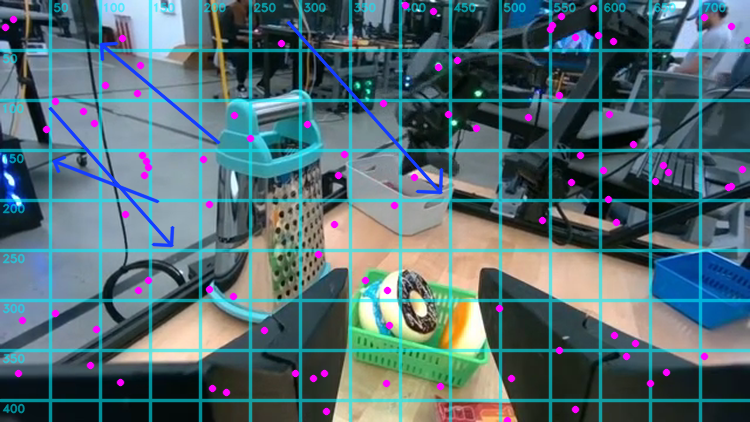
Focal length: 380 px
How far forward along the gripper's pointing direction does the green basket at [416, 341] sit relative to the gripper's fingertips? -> About 23cm.
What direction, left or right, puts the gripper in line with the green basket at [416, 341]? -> Right for the green basket at [416, 341].
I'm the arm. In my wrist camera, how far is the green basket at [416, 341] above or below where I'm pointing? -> Move 21cm down.
